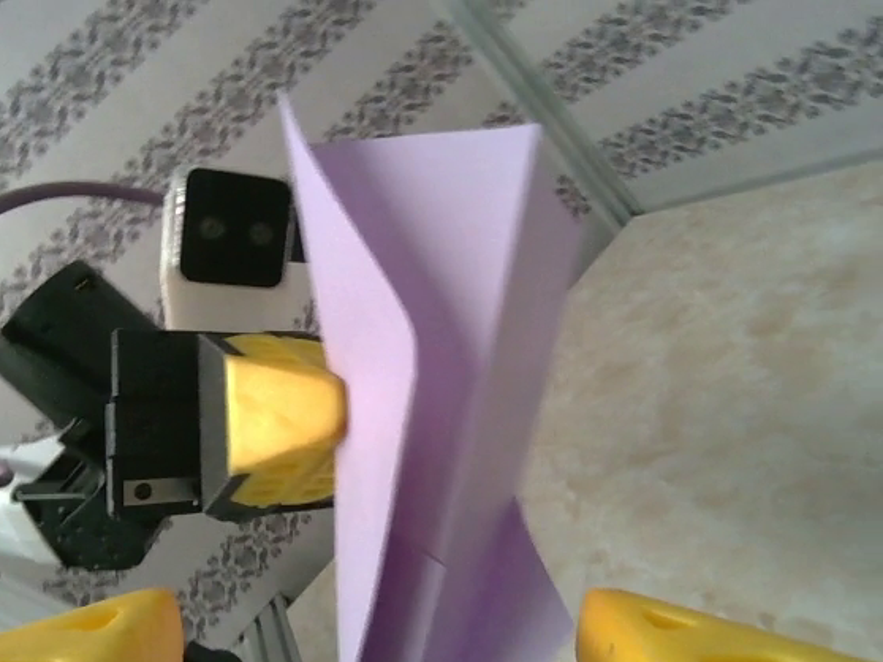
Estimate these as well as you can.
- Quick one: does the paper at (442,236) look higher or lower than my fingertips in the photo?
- higher
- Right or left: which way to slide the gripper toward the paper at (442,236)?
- right
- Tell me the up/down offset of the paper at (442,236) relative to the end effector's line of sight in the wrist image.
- 0.043 m up
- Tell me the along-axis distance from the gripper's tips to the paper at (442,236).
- 0.065 m
